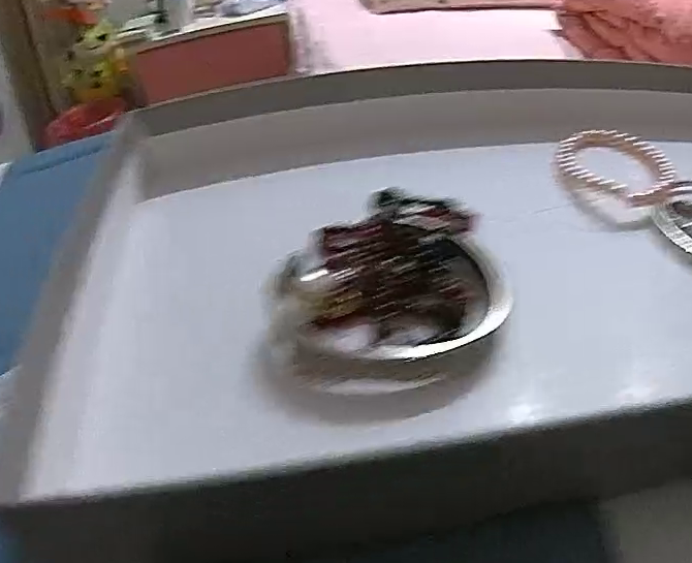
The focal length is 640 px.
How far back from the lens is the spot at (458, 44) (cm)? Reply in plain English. The distance between the lens and the spot at (458, 44) is 134.7cm.
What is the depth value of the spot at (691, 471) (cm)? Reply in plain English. The spot at (691, 471) lies at roughly 12.6cm from the camera.
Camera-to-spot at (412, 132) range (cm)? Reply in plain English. The spot at (412, 132) sits 27.5cm from the camera.
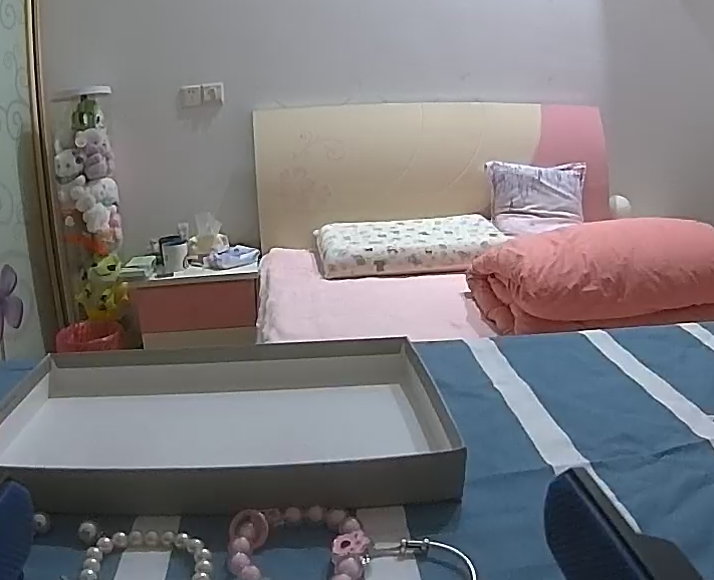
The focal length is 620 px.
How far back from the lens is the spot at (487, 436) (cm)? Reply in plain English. The distance between the lens and the spot at (487, 436) is 42.2cm.
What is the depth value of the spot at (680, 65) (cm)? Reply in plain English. The spot at (680, 65) lies at roughly 248.8cm from the camera.
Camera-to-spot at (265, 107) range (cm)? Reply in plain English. The spot at (265, 107) sits 232.7cm from the camera.
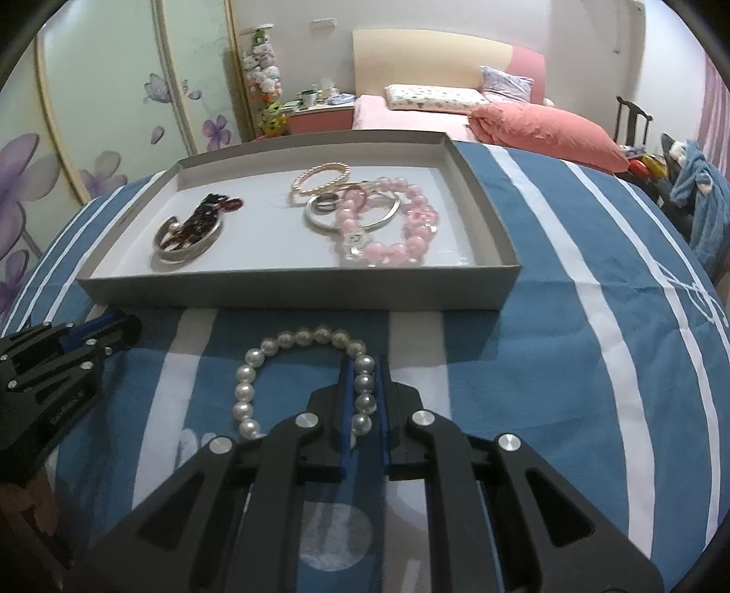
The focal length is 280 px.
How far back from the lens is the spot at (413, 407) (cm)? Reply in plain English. The distance between the lens and the spot at (413, 407) is 8.6cm.
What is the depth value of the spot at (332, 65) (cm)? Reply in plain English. The spot at (332, 65) lies at roughly 148.8cm from the camera.
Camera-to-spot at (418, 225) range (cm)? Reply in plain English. The spot at (418, 225) sits 17.5cm from the camera.
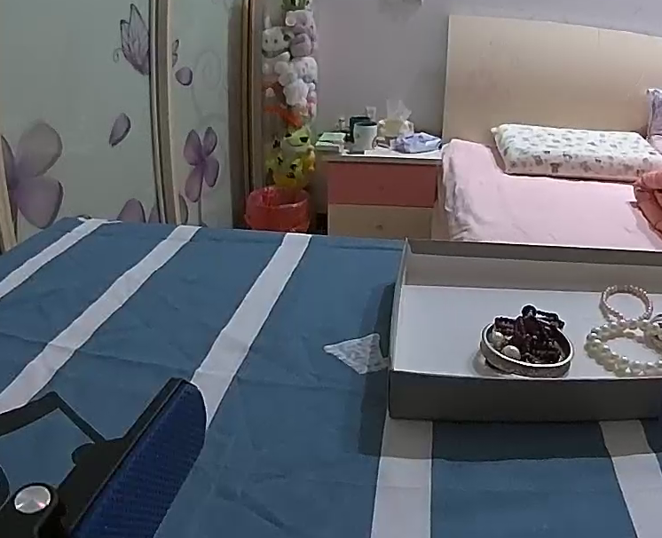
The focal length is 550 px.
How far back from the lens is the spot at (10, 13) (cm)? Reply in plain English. The distance between the lens and the spot at (10, 13) is 85.3cm.
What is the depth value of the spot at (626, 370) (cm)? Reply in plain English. The spot at (626, 370) lies at roughly 33.4cm from the camera.
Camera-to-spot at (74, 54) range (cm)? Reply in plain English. The spot at (74, 54) sits 111.6cm from the camera.
